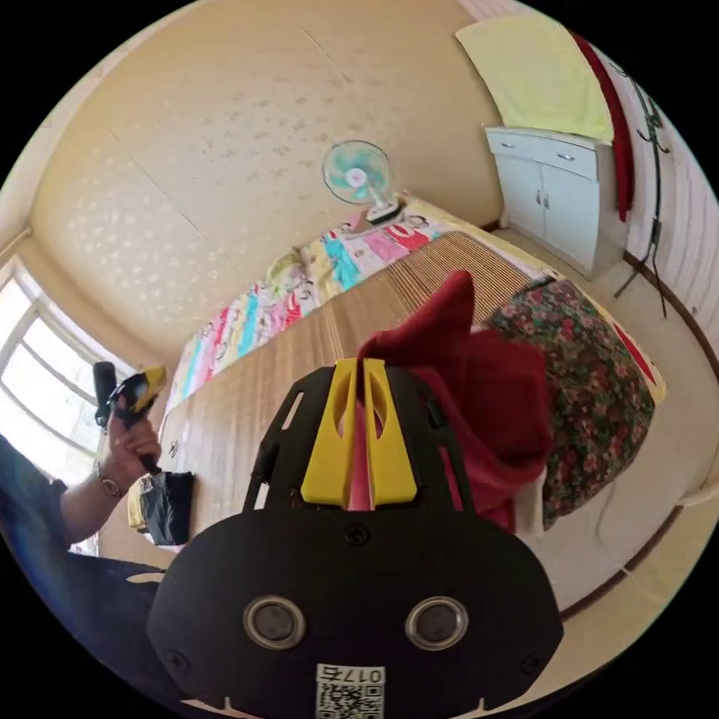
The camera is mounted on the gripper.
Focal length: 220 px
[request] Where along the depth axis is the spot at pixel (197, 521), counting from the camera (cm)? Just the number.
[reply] 62.4
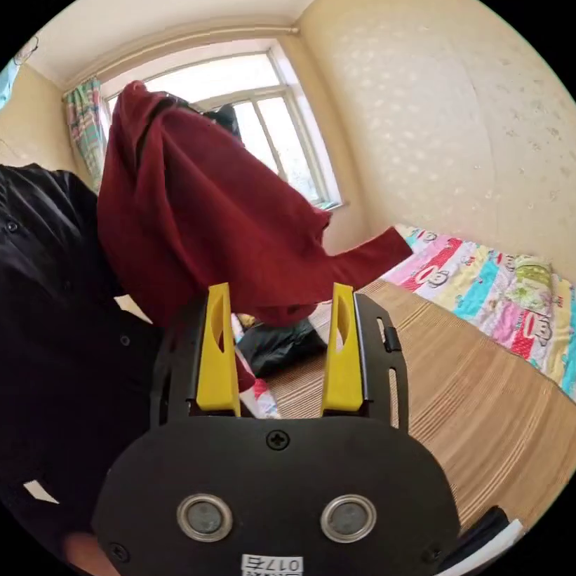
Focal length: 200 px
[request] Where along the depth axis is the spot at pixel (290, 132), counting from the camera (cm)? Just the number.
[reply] 176.0
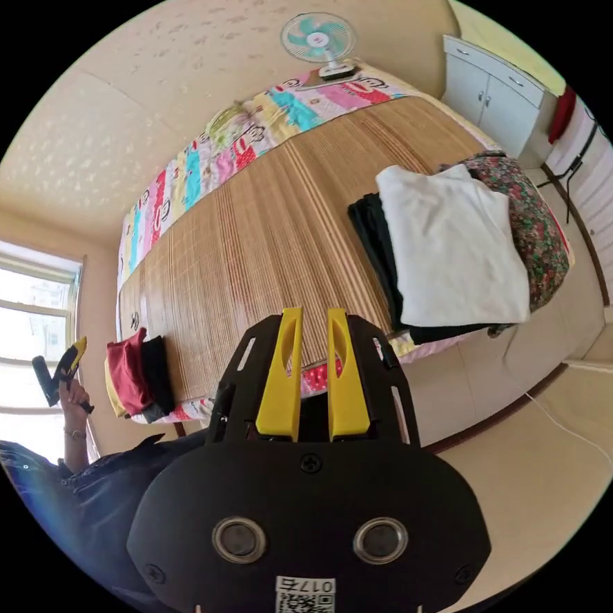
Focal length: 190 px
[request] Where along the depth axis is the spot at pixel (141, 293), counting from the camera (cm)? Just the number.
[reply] 89.0
